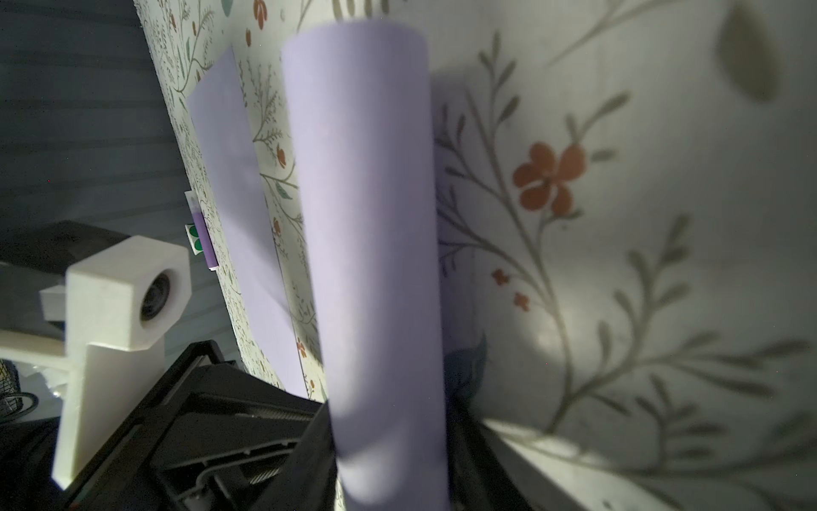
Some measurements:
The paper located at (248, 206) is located 0.205 m from the end effector's fingertips.
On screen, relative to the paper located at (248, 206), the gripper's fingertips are lower.
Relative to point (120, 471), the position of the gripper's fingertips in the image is higher.
